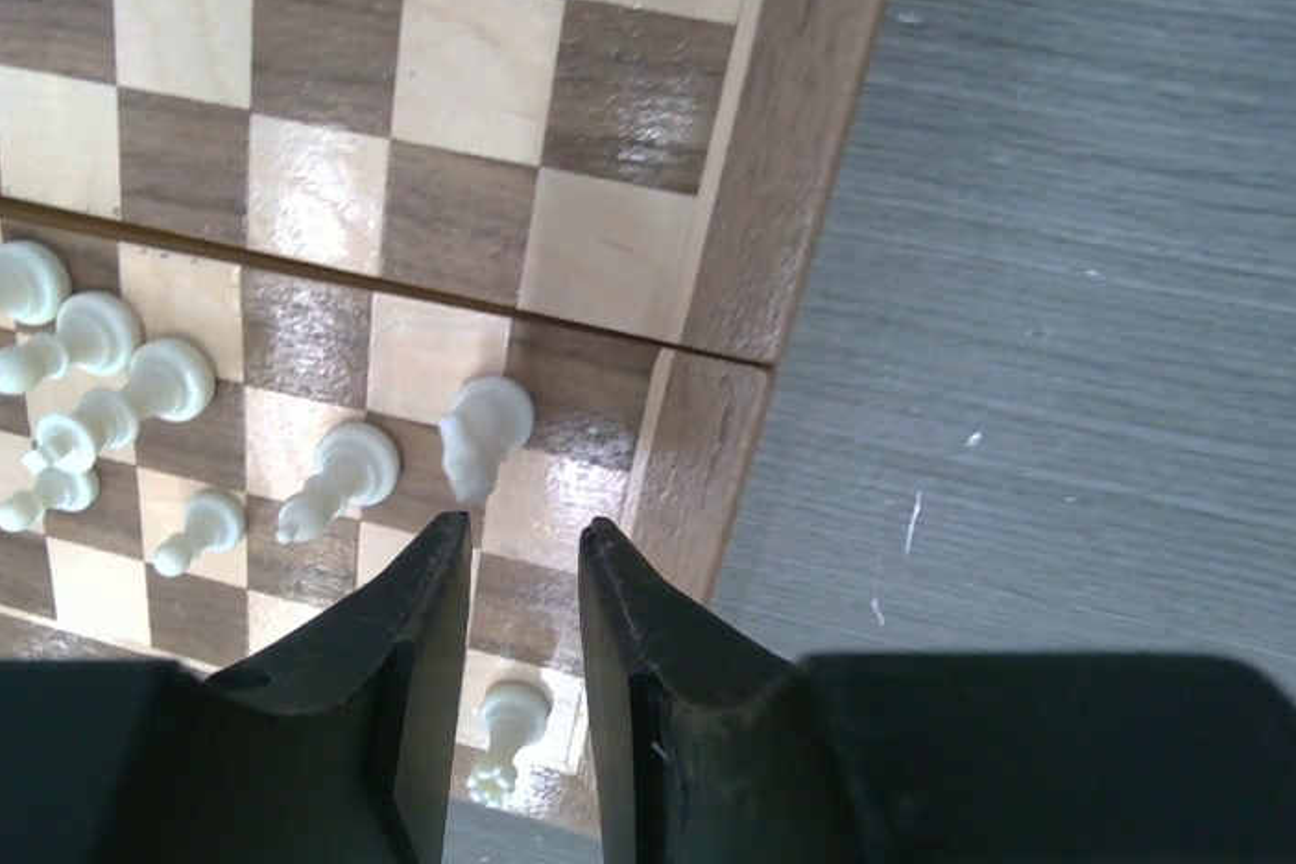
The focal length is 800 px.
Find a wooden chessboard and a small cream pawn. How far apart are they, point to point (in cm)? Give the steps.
Wooden chessboard: pixel (541, 144), depth ~ 15.2 cm
Small cream pawn: pixel (215, 514), depth ~ 19.6 cm
Difference across the image ~ 11.0 cm
Depth difference = 19.6 - 15.2 = 4.4 cm
Straight-line distance = sqrt(difference across the image**2 + depth difference**2) = sqrt(11.0**2 + 4.4**2) = 11.8 cm
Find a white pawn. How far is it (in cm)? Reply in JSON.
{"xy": [96, 338], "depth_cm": 17.7}
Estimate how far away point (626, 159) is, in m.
0.150
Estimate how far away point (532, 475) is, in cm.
18.0
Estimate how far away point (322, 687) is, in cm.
6.8
